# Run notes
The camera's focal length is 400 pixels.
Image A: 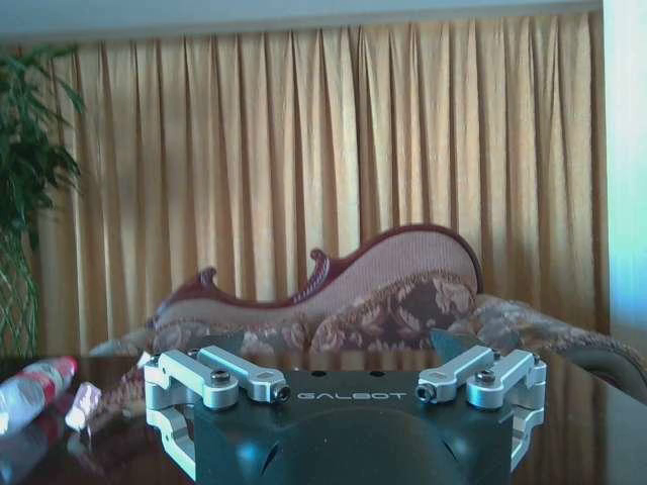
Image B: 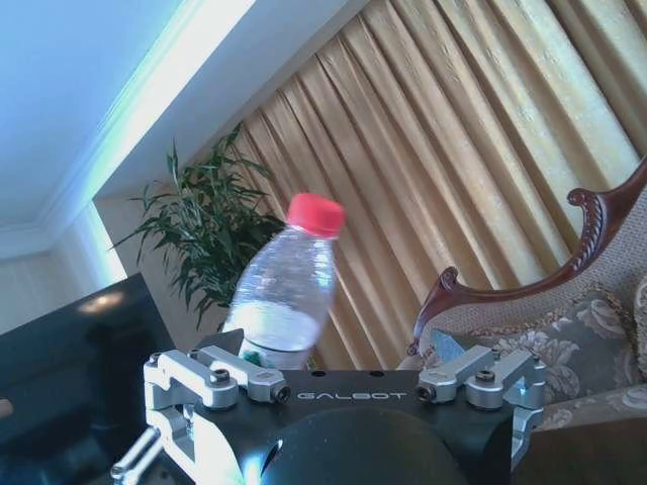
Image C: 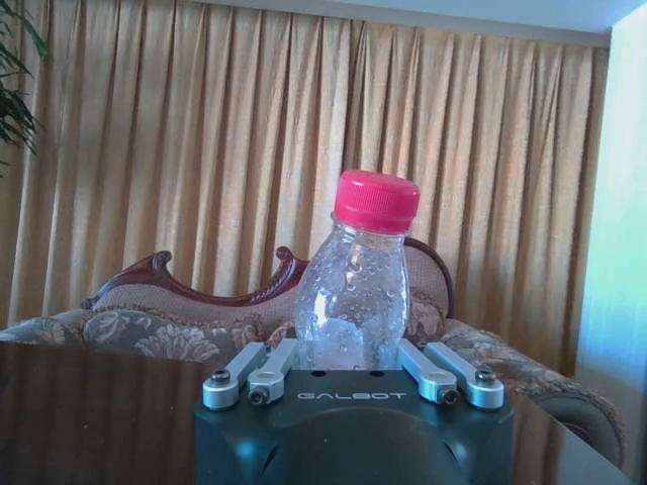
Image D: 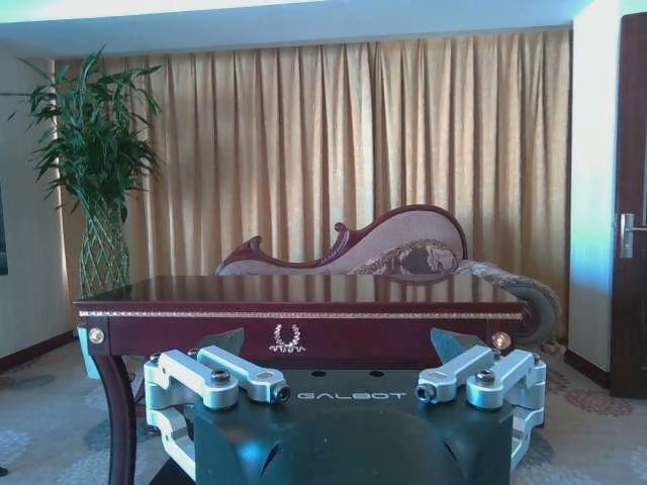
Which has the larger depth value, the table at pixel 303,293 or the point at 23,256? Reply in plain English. Of the table at pixel 303,293 and the point at 23,256, the one sitting further away is the point at 23,256.
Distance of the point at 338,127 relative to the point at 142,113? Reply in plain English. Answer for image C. The distance from the point at 142,113 to the point at 338,127 is 3.9 feet.
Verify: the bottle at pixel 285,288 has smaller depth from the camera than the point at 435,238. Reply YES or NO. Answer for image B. YES
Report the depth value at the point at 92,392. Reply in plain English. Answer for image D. The picture puts the point at 92,392 at a depth of 7.8 feet.
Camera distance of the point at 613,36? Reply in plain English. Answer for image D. Relative to the camera, the point at 613,36 sits at a depth of 6.9 feet.
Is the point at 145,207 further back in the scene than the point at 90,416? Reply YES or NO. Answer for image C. YES
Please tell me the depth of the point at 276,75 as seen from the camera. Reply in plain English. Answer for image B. From the lens, the point at 276,75 is about 7.8 feet away.
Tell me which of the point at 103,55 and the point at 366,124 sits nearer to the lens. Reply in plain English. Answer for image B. Measured from the camera, the closer of the point at 103,55 and the point at 366,124 is the point at 103,55.
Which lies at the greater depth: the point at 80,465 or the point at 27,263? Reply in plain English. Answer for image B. Comparing the point at 80,465 with the point at 27,263, the object at greater depth is the point at 27,263.
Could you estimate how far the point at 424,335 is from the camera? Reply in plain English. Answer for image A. The distance between the camera and the point at 424,335 comes out to 5.4 feet.
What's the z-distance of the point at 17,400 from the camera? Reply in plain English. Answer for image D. The point at 17,400 is at a depth of 7.6 feet.
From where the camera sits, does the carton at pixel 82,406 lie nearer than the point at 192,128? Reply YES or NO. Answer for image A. YES
